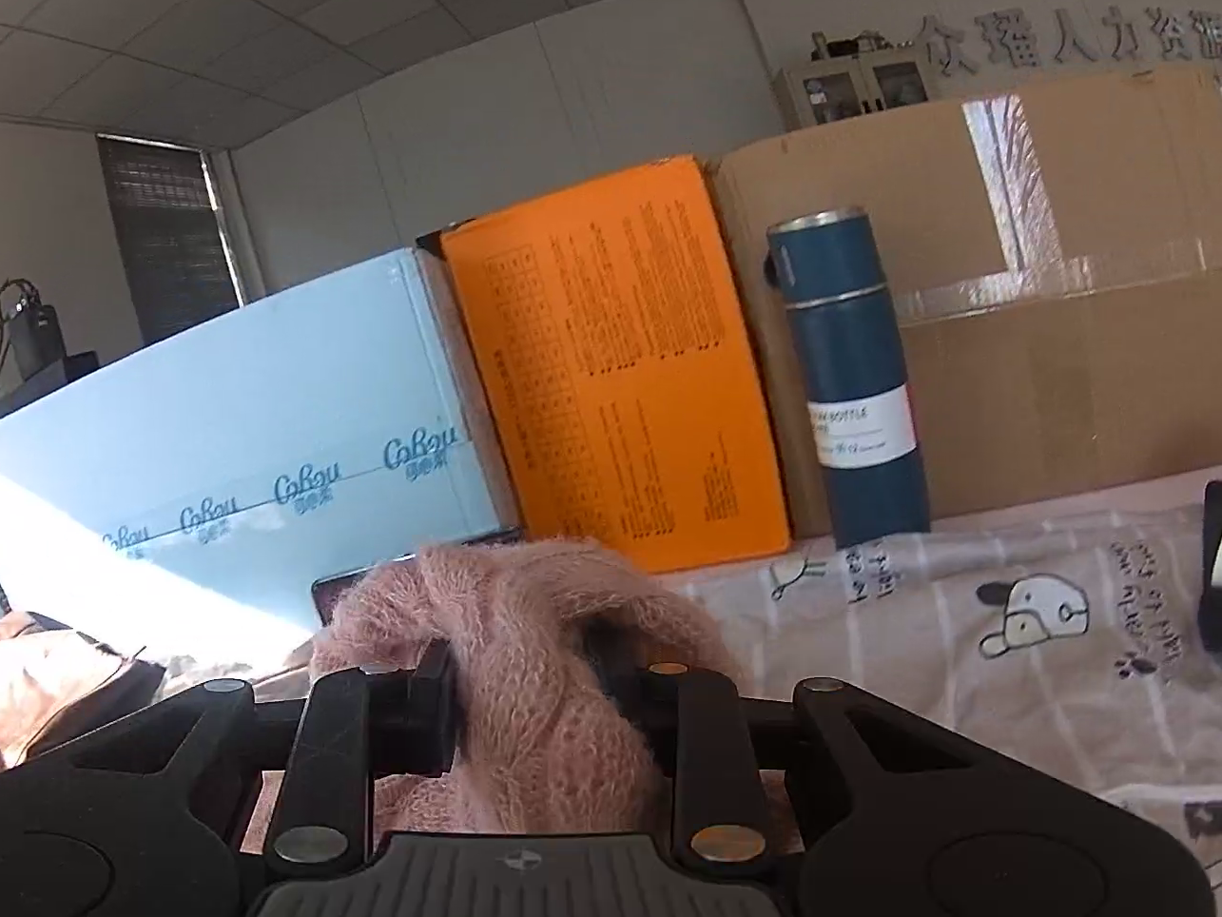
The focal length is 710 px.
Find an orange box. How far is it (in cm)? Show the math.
Position in the image: (596, 296)
Edges: (566, 190), (679, 568)
Size in pixels = √((679 − 566)² + (568 − 190)²) = 395 px
Actual size ≈ 27.8 cm
Depth = focal length × actual size / size in pixels = 710 × 27.8 / 395 = 50.0 cm
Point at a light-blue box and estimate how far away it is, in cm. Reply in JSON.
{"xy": [168, 501], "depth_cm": 49.3}
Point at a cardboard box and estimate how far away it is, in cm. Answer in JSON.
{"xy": [1072, 248], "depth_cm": 33.4}
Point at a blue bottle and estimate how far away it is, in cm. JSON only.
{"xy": [839, 308], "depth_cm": 34.9}
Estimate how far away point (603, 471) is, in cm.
50.5
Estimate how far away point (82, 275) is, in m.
2.842
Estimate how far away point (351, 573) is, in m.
0.491
